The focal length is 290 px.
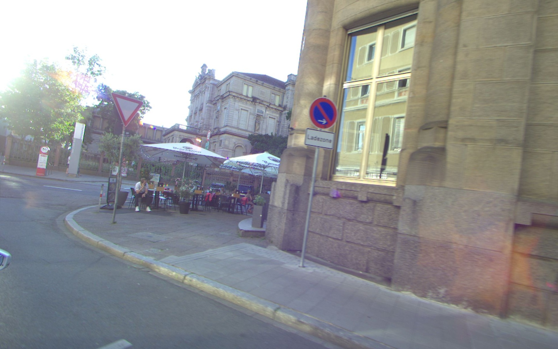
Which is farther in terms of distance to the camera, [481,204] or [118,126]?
[118,126]

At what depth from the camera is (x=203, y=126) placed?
46917mm

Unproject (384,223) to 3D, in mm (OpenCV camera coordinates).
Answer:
(2040, 772, 5591)

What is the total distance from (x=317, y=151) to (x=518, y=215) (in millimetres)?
4134

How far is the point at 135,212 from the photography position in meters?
10.2

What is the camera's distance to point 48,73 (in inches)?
1031

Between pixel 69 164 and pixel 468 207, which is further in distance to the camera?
pixel 69 164

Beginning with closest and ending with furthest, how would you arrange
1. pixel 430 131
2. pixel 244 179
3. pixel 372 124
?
pixel 430 131 < pixel 372 124 < pixel 244 179

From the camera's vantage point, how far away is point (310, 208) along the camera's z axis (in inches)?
273

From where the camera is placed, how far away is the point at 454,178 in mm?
4643

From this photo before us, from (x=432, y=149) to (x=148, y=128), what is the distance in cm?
8008

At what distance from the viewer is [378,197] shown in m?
5.64

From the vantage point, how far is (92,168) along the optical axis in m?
28.1

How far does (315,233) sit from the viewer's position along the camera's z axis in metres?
6.64

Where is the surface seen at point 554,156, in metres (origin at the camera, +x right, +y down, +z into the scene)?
(4.05, -0.37, 4.23)

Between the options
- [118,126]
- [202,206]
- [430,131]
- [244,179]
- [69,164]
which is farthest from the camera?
[118,126]

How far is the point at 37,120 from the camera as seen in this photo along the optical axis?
80.7 ft

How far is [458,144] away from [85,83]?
56193mm

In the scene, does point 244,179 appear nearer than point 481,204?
No

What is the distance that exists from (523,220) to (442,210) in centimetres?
103

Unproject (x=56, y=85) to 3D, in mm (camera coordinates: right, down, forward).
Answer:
(-20812, -8634, 26641)

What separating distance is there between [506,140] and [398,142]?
996cm

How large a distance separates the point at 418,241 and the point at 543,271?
5.42 ft
